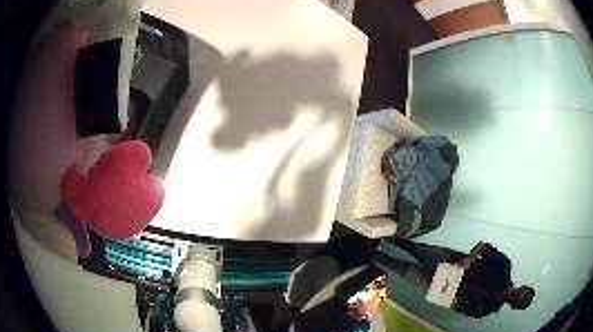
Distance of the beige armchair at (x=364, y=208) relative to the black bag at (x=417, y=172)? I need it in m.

about 0.547 m

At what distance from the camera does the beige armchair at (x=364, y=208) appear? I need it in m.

about 1.070 m

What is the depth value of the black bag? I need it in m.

about 1.177 m

